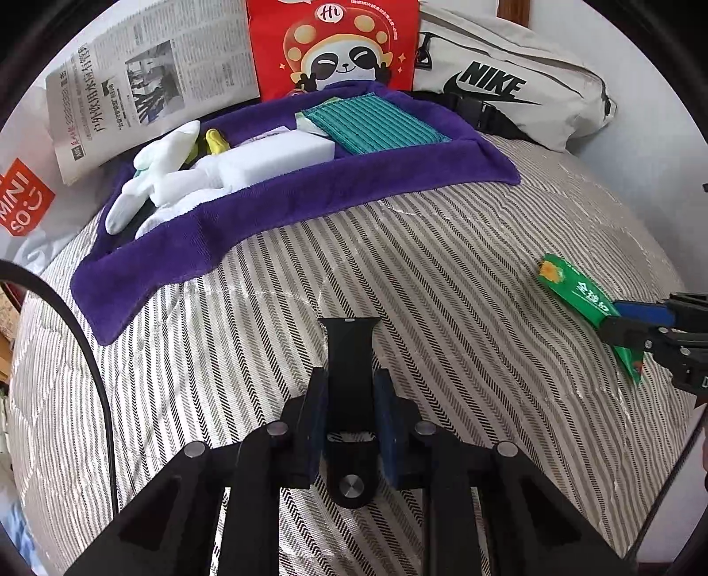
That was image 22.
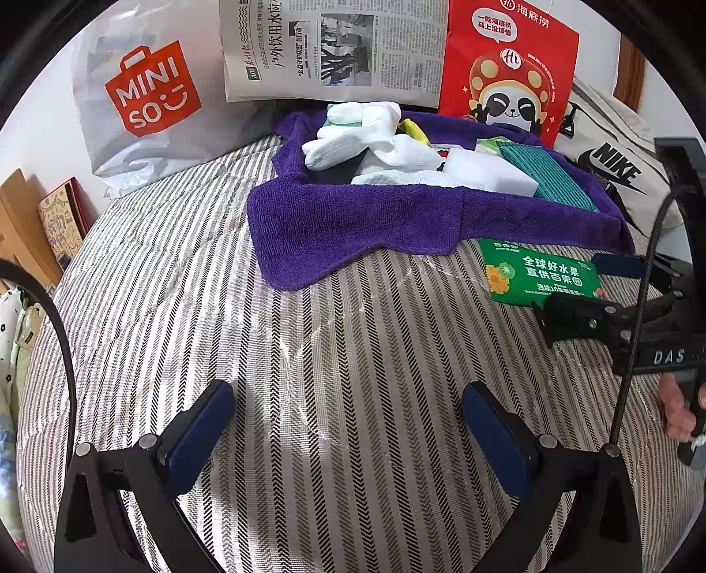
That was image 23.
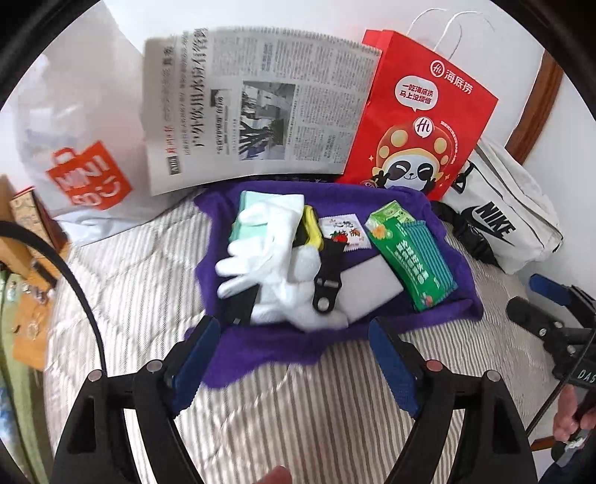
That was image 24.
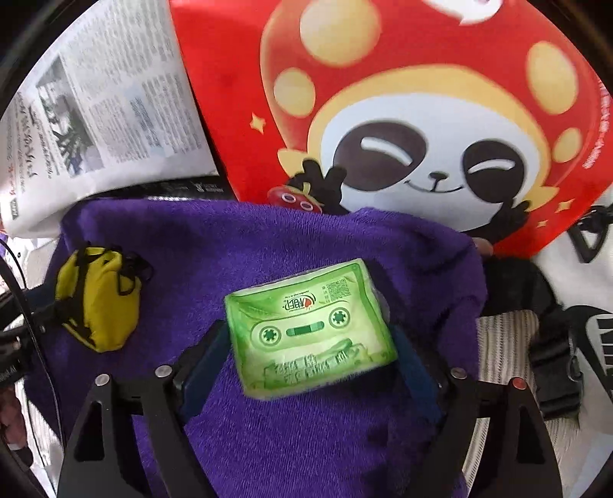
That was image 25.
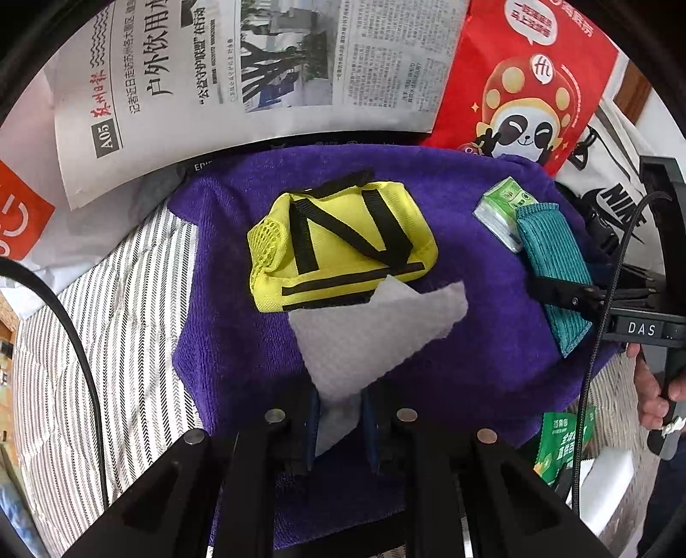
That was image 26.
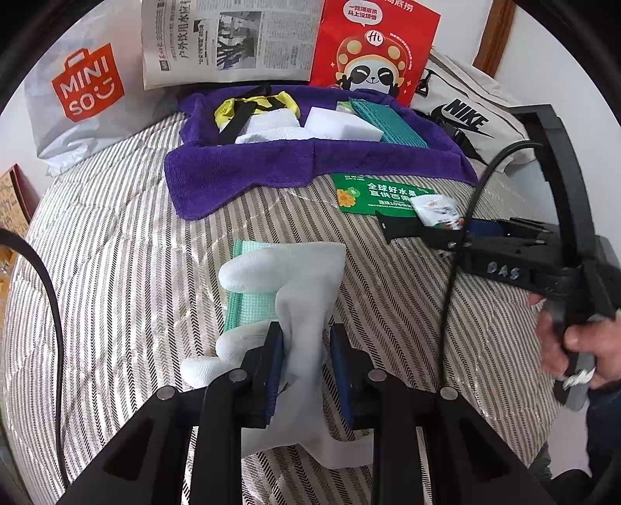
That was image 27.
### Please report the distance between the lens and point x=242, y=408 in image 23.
Roughly 10.6 centimetres.

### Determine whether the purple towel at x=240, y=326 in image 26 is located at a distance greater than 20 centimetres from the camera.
No.

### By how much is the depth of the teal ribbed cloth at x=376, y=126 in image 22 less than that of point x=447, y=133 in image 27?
14.3 centimetres.

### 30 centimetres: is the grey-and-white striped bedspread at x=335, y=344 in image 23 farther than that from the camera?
No.

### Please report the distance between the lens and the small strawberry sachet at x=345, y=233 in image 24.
Roughly 30.2 centimetres.

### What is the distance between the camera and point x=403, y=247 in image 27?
Roughly 18.4 centimetres.

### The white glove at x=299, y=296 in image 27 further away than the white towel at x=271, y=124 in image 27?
No.

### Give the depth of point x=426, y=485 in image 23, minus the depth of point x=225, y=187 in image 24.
-18.7 centimetres.

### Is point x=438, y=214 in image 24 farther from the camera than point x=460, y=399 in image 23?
Yes.

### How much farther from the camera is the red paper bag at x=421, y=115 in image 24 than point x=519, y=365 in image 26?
10.5 centimetres.

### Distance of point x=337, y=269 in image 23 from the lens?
Roughly 15.4 centimetres.

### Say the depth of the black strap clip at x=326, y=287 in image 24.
Roughly 21.8 centimetres.

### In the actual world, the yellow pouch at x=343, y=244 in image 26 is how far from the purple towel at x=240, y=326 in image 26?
Roughly 6.7 centimetres.

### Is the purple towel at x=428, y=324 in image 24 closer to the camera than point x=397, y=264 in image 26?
No.

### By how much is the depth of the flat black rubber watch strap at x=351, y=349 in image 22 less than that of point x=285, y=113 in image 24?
10.1 centimetres.

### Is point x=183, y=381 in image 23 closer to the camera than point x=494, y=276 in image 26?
Yes.

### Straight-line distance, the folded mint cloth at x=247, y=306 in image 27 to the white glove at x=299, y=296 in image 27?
Roughly 3.0 centimetres.

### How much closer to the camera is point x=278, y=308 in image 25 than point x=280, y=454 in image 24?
4.5 centimetres.

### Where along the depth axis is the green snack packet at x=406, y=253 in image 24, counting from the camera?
Roughly 26.0 centimetres.

